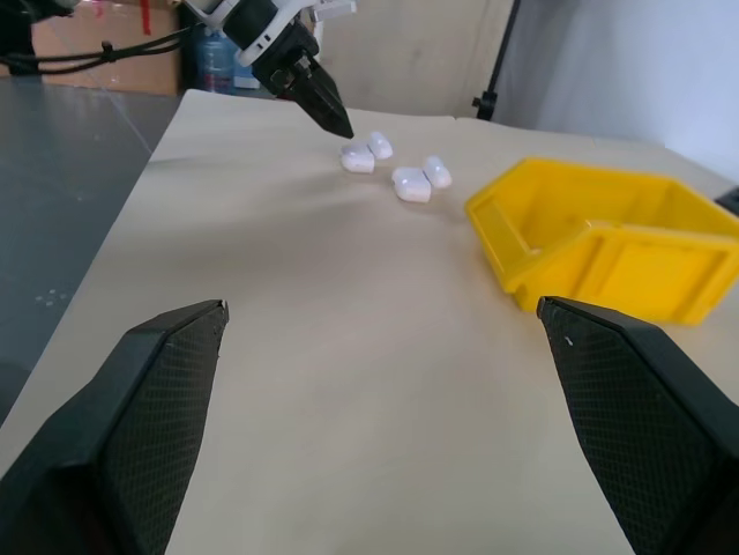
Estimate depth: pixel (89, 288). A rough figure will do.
About 29 cm.

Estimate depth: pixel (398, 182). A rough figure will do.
About 47 cm.

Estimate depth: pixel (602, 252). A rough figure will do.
About 30 cm.

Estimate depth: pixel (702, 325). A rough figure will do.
About 34 cm.

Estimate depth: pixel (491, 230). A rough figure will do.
About 37 cm.

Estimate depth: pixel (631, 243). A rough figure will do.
About 30 cm.

